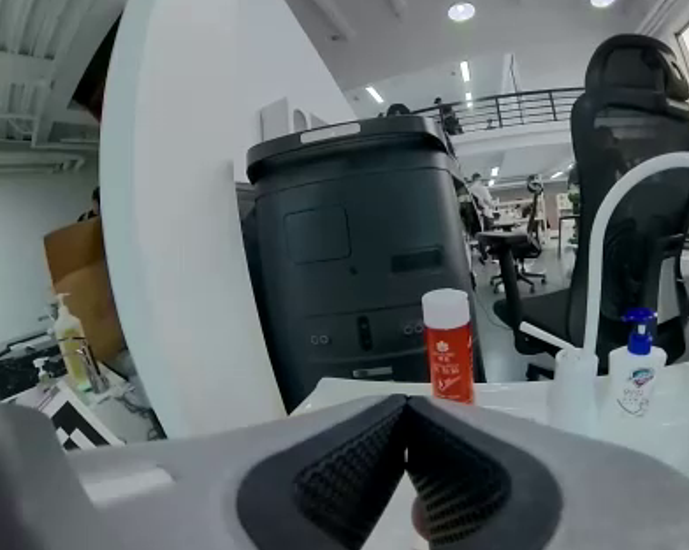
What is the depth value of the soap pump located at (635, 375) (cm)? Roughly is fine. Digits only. 19
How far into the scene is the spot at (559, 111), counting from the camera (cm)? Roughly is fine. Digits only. 334
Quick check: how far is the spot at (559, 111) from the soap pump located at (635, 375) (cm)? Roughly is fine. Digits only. 562
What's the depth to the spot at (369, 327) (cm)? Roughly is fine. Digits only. 62
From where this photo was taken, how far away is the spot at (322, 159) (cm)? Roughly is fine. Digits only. 58
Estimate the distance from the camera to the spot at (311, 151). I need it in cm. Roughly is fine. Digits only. 56
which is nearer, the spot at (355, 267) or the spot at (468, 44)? spot at (355, 267)
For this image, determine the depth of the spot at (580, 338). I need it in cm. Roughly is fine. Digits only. 43
